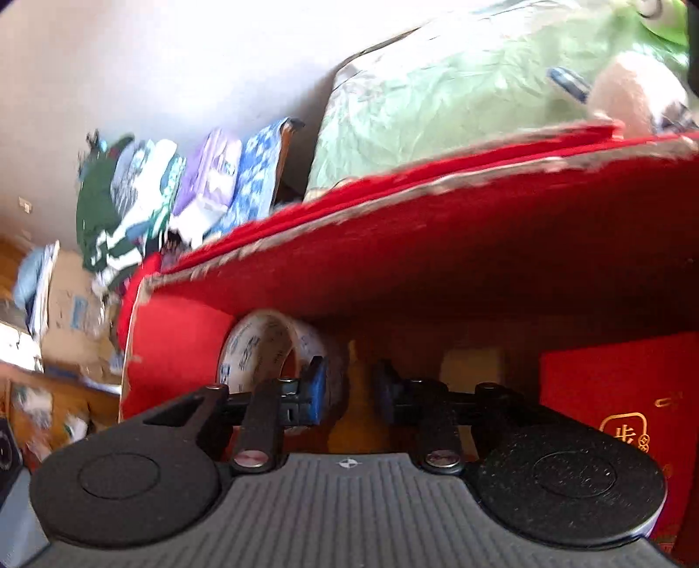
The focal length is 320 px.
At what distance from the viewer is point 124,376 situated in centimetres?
17.3

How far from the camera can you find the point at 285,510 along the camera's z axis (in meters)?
0.043

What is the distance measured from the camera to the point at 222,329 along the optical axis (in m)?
0.247

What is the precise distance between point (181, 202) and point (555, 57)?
51.5 centimetres

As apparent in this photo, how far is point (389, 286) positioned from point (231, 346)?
0.149 metres

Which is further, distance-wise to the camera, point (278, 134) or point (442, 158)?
point (278, 134)

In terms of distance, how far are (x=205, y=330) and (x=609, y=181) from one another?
0.257 metres

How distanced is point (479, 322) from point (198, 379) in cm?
20.2

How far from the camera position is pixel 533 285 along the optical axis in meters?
0.130

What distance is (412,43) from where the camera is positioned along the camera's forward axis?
32.7 centimetres

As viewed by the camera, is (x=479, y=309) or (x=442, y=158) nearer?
(x=442, y=158)

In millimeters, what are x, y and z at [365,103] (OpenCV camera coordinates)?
(19, -207, 334)

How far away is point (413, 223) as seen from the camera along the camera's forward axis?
3.88 inches

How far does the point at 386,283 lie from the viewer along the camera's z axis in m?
0.151

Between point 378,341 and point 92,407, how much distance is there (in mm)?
2462

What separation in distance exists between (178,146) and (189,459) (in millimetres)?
786

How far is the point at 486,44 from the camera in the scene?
0.860 ft

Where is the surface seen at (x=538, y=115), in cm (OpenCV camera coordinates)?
(15.2, -13.6, 20.5)

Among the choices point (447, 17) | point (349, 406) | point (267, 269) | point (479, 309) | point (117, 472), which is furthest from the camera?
point (447, 17)

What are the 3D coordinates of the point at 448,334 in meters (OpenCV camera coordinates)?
(0.061, 0.031, 0.193)

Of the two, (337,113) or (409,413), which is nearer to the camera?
(409,413)

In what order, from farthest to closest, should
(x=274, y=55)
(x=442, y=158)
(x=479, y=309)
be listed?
1. (x=274, y=55)
2. (x=479, y=309)
3. (x=442, y=158)

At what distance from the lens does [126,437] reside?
2.10 inches
